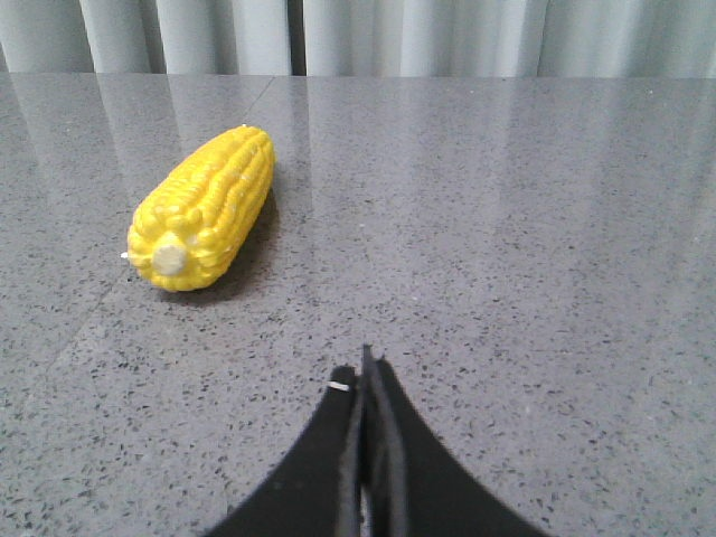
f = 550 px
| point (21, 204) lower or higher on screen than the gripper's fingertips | higher |
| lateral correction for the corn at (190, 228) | left |
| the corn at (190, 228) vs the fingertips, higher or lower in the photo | higher |
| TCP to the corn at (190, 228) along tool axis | 130 mm |
